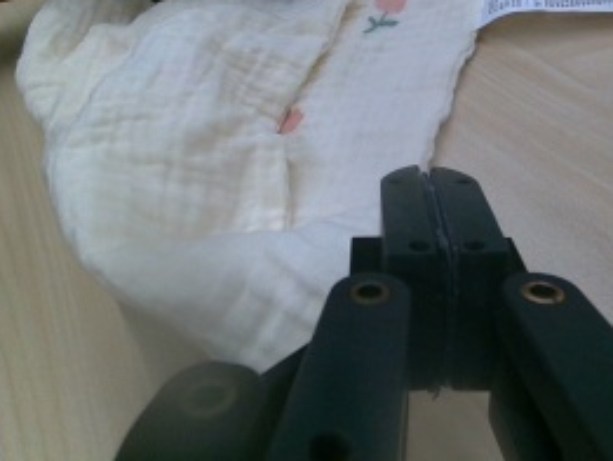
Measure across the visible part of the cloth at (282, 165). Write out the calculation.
Physical size ≈ 12.6 cm
Opposite edges: (49, 186), (433, 153)
Size in the image = √((433 - 49)² + (186 - 153)²) = 385 px
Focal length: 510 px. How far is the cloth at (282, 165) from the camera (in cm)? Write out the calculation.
Distance = focal length × physical size / size in the image = 510 × 12.6 / 385 = 16.7 cm
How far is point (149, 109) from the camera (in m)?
0.181
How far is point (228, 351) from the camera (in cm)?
13.4
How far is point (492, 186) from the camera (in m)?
0.169
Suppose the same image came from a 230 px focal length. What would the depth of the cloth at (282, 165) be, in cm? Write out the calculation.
Distance = focal length × physical size / size in the image = 230 × 12.6 / 385 = 7.5 cm
